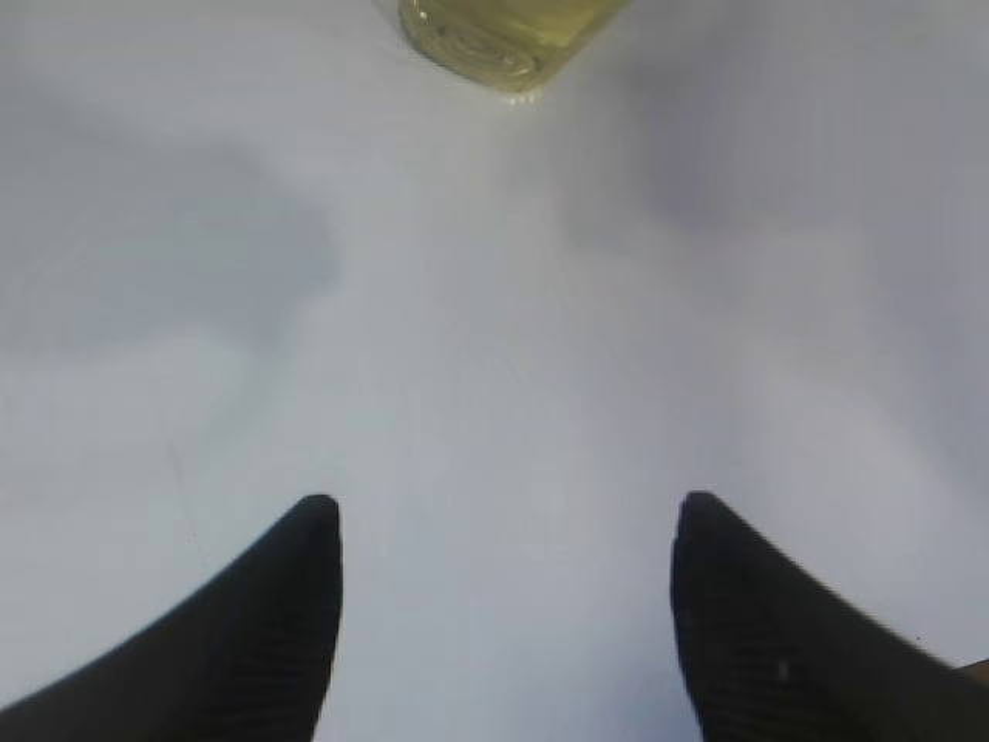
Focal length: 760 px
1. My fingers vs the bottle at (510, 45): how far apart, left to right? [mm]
2 right
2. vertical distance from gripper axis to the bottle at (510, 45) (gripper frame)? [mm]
75 up
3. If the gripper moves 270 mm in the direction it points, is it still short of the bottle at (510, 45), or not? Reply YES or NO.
NO.
